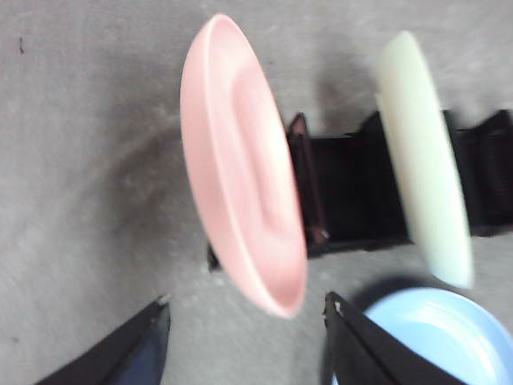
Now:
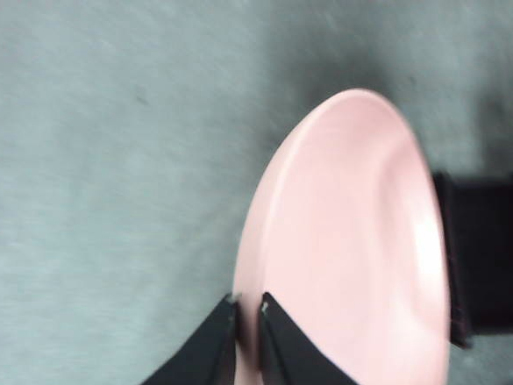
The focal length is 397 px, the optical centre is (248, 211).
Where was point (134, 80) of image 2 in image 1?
[14, 31]
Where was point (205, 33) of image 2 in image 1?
out of view
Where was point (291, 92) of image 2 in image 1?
[174, 59]
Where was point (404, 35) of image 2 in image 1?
[263, 28]
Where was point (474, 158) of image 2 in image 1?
[318, 122]
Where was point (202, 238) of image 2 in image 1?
[89, 182]
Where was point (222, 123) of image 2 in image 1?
[108, 78]
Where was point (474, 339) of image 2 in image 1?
[327, 258]
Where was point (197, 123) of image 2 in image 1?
[83, 76]
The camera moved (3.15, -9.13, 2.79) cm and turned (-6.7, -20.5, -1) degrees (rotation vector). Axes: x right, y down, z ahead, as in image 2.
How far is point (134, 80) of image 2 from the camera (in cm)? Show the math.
Match in image 1: (14, 31)
Lens distortion: small
Without the rotation = (14, 31) rotated by (6.7, 20.5, 1) degrees = (173, -3)
Shift in y = -3 - 80 = -83 px
Pixels from centre = -3 - 211 = -214 px
Depth = (focal length · move down - pixels from centre · move ahead) / shift = (397 · (-9.13) - (-214) · 2.79) / (-83) = (-3624.61 - (-597.06)) / (-83) = -3027.55 / (-83) = 36.5 cm
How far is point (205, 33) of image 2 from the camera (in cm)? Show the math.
Match in image 1: out of view, so can't triangulate
Depth by eye ≈ 36.1 cm
